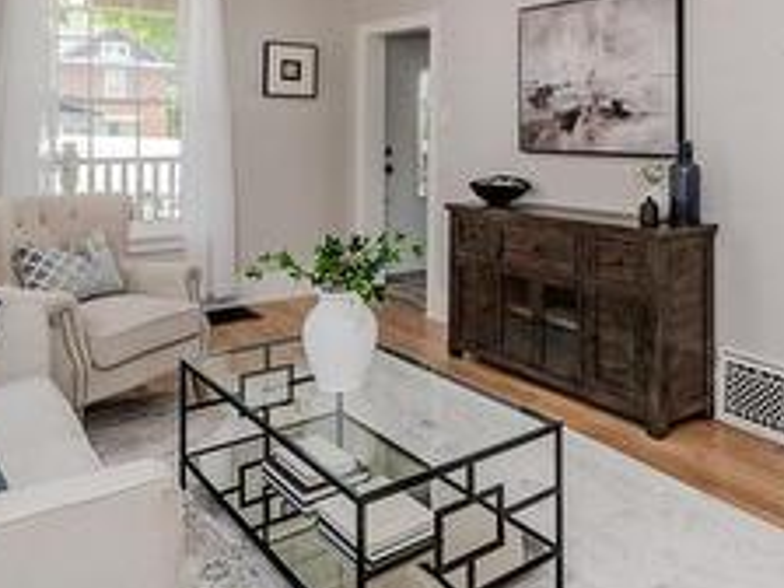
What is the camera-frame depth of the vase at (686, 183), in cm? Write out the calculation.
Opposite edges: (684, 140), (684, 226)
True size across the view ≈ 36.4 cm
Size in the image = 226 − 140 = 86 px
Focal length ≈ 770 px
Depth = focal length × true size / size in the image = 770 × 36.4 / 86 = 325.9 cm
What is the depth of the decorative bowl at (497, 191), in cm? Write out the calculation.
Opposite edges: (471, 191), (533, 187)
True size across the view ≈ 32.4 cm
Size in the image = √((533 − 471)² + (191 − 187)²) = 62 px
Depth = focal length × true size / size in the image = 770 × 32.4 / 62 = 402.4 cm
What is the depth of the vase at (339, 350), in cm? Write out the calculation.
Opposite edges: (339, 291), (339, 396)
True size across the view ≈ 31.9 cm
Size in the image = 396 − 291 = 105 px
Depth = focal length × true size / size in the image = 770 × 31.9 / 105 = 233.9 cm
